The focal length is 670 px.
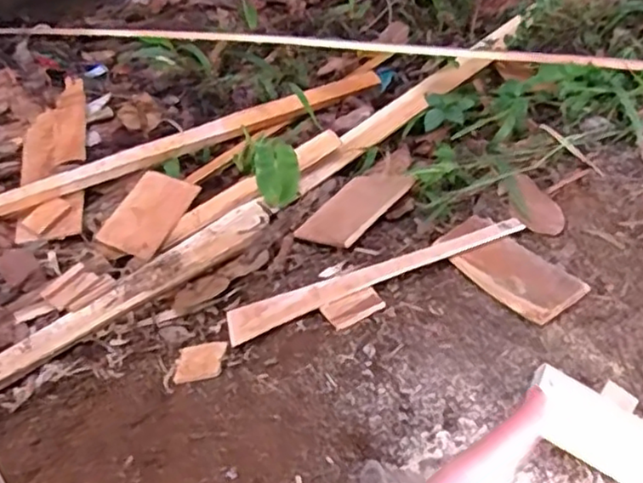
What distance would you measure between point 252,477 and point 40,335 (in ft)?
1.391

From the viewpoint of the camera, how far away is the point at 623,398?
0.711 m

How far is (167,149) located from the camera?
1.154 m

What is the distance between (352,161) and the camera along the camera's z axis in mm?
1089

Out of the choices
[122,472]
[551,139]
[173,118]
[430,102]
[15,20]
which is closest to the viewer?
[122,472]

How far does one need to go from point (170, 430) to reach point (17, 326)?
14.20 inches

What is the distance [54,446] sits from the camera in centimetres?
74.4

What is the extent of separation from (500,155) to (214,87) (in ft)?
1.939

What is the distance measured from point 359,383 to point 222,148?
1.971 ft

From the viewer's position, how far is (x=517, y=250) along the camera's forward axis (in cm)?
84.6

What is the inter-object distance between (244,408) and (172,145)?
1.874 feet

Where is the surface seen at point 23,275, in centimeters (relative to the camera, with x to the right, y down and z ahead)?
(-45.8, 5.3, 102.2)

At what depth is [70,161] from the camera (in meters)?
1.115

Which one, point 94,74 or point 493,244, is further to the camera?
point 94,74

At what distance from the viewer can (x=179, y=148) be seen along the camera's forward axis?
1.161 meters

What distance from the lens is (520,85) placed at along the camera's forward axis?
1.020 metres

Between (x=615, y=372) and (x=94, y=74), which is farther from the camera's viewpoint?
(x=94, y=74)

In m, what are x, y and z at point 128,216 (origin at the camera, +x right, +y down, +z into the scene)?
(-0.311, -0.040, 1.073)

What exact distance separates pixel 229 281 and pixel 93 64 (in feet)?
2.176

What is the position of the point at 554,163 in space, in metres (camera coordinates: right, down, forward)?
(0.326, -0.109, 0.932)

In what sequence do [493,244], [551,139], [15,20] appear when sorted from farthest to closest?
[15,20], [551,139], [493,244]

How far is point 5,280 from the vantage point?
39.81 inches

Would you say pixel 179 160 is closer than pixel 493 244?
No
